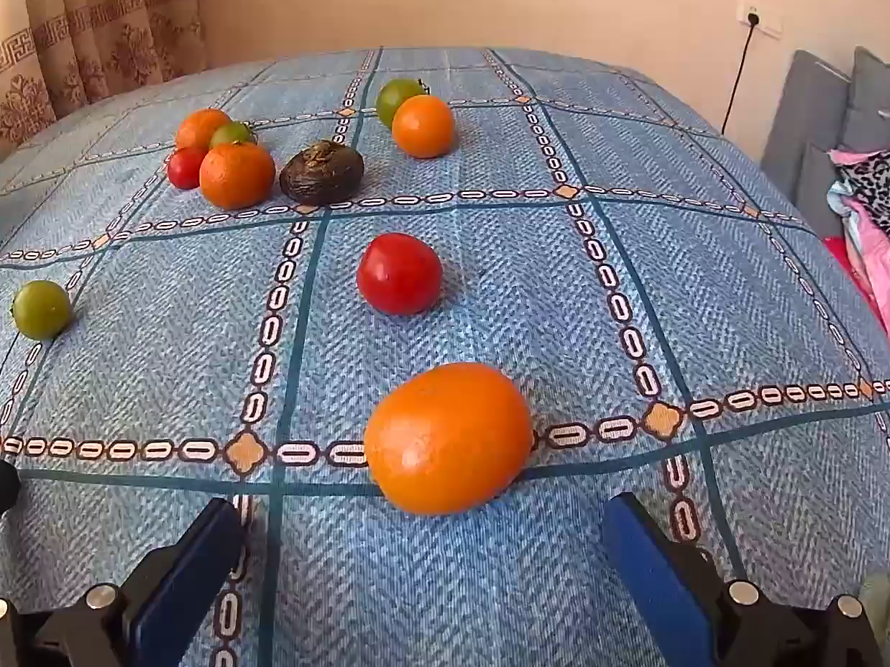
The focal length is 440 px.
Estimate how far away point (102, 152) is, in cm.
26.7
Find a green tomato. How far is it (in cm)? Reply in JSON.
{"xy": [395, 90], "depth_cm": 23.1}
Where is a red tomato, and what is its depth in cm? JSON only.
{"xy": [399, 272], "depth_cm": 14.0}
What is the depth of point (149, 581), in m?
0.068
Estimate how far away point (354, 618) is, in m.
0.096
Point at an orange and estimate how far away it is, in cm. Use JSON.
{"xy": [447, 438], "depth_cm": 9.5}
